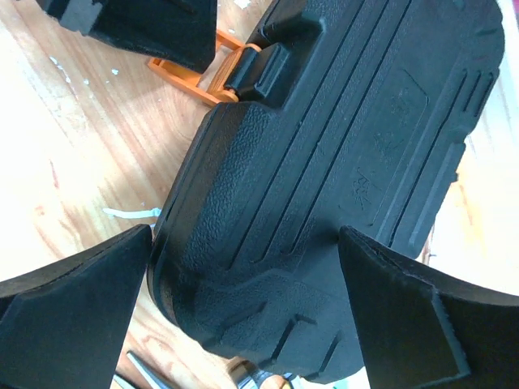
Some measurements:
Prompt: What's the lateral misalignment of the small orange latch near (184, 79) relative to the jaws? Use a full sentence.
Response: The side offset from the fingertips to the small orange latch near (184, 79) works out to 32 millimetres to the left.

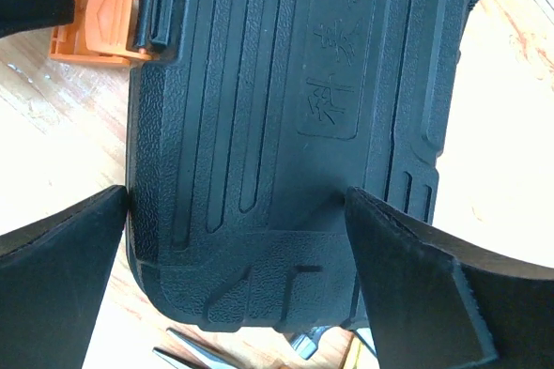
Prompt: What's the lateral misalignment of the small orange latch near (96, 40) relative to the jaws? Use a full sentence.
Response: The side offset from the fingertips to the small orange latch near (96, 40) works out to 58 millimetres to the left.

